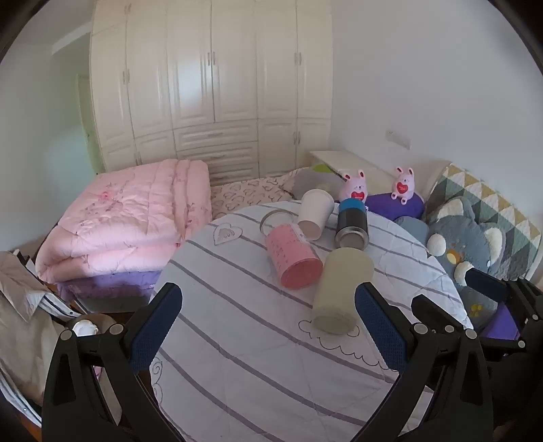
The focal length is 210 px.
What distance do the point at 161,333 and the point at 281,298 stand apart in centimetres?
23.1

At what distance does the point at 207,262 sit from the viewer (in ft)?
1.132

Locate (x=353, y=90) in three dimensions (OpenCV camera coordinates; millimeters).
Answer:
(743, -1137, 1421)

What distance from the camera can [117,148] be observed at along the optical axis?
4.881 ft

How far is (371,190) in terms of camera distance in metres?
1.106

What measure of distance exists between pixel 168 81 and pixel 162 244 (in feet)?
4.838

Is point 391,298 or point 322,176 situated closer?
point 391,298

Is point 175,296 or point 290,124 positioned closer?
point 175,296

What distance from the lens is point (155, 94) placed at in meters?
1.354

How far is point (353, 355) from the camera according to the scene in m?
0.206

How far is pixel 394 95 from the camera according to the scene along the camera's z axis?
40.48 inches

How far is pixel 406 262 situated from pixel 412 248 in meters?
0.055

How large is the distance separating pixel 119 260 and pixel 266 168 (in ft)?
5.304

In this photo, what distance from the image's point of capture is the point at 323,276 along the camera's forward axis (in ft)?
0.855

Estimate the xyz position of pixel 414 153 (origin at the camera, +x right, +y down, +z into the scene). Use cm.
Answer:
(93.3, -44.2, 103.1)

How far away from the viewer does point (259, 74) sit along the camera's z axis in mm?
1501

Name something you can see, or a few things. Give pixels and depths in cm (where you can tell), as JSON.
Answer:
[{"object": "striped cloth", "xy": [238, 340], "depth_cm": 23.3}, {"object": "blue band", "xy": [352, 206]}, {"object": "white paper cup", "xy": [315, 214], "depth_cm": 38.1}, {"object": "grey plush pillow", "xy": [472, 245]}, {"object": "beige cup", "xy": [341, 289], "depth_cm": 22.9}, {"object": "pink cup", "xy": [294, 258], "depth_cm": 27.6}]
